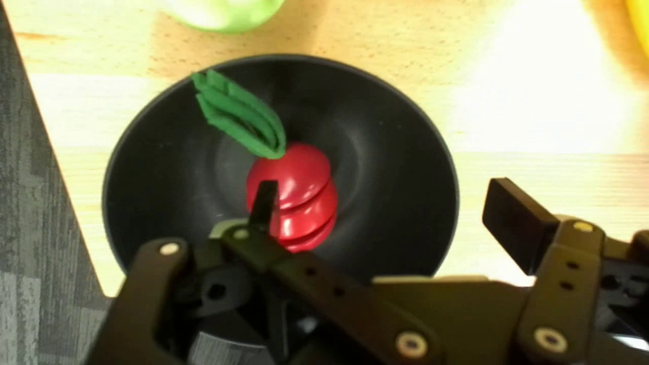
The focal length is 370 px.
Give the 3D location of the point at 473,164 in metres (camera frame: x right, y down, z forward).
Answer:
(0.096, -0.013, 0.243)

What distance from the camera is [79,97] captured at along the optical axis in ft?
0.640

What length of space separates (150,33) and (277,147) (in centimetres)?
8.4

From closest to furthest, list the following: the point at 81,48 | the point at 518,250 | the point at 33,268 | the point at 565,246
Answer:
the point at 565,246, the point at 518,250, the point at 81,48, the point at 33,268

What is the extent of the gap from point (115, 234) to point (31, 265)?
1.269 metres

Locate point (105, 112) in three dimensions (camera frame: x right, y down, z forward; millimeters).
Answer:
(-118, -39, 200)

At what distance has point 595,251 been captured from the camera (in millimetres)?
97

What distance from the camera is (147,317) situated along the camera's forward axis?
78 mm

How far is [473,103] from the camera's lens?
22.4cm

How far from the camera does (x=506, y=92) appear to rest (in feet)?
0.728

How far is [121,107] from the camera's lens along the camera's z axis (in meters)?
0.200

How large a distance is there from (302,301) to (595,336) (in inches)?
2.40

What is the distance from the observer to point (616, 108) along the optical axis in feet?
0.751

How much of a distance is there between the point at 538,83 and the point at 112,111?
242 mm

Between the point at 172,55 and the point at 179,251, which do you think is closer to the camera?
the point at 179,251

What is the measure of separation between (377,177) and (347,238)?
0.151 feet

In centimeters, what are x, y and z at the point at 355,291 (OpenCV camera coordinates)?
(0.6, 2.3, 7.9)

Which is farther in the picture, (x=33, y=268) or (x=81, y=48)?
(x=33, y=268)

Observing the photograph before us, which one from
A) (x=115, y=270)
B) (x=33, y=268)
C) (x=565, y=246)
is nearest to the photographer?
(x=565, y=246)

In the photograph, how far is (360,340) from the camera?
6.7 centimetres

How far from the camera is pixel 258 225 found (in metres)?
0.118

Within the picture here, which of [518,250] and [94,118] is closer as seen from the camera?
[518,250]
